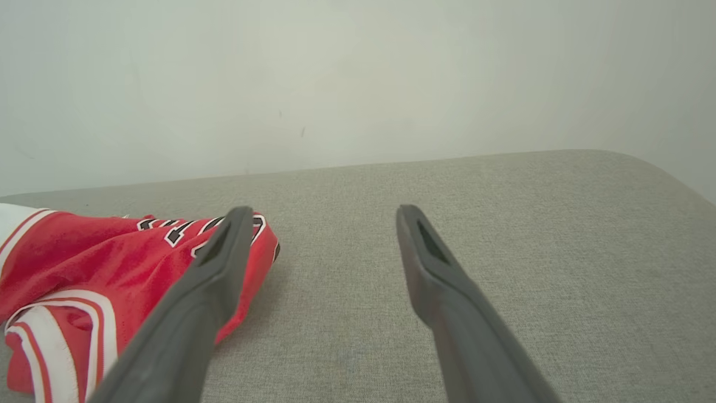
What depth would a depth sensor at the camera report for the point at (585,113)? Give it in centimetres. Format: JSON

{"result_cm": 57.5}

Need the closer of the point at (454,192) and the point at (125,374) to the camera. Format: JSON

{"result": "point at (125,374)"}

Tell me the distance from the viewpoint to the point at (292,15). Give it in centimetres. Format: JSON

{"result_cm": 51.6}

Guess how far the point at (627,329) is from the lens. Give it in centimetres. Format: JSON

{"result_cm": 24.4}

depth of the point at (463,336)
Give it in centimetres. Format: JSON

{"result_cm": 6.9}

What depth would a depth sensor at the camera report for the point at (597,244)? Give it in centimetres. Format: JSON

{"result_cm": 31.2}

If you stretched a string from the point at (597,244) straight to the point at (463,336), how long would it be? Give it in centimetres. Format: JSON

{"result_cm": 30.1}

